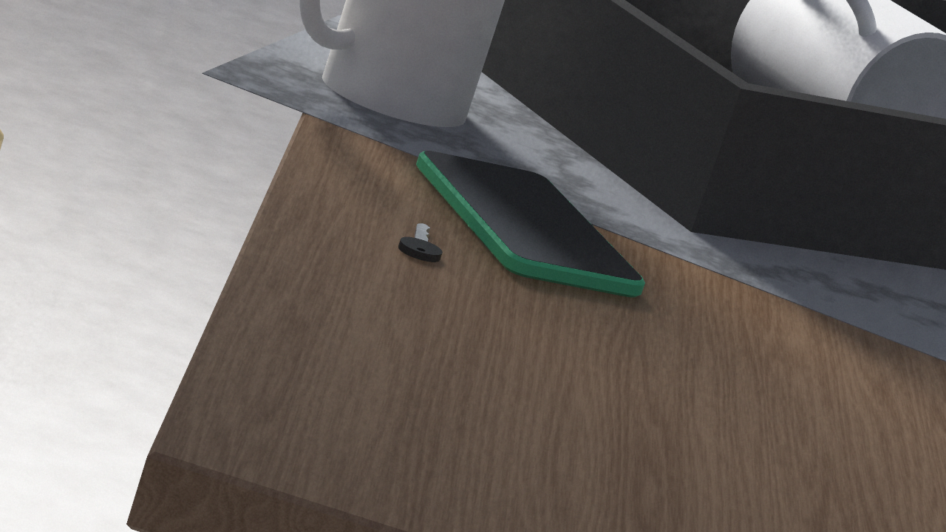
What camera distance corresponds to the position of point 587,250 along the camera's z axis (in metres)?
1.495

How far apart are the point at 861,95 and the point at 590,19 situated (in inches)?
9.97

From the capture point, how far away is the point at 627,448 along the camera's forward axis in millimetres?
1283

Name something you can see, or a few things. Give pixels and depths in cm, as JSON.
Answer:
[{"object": "phone", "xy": [529, 224], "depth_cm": 150.4}]

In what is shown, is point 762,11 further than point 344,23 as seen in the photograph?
Yes

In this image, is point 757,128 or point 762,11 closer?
point 757,128

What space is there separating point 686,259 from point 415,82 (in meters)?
0.172

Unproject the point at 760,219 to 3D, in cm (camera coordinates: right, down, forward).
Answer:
(14.1, -2.3, 163.0)

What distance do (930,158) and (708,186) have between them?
5.10 inches

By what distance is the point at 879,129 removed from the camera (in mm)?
1642

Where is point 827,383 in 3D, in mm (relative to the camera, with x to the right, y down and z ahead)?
(154, 51, 1447)

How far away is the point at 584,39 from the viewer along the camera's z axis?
1710 mm

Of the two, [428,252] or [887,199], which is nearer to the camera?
[428,252]

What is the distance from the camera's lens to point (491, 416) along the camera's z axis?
1268 millimetres

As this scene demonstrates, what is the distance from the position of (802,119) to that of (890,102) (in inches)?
10.87

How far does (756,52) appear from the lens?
1853mm

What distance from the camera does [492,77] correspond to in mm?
1781

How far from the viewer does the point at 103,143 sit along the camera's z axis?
4.530 m
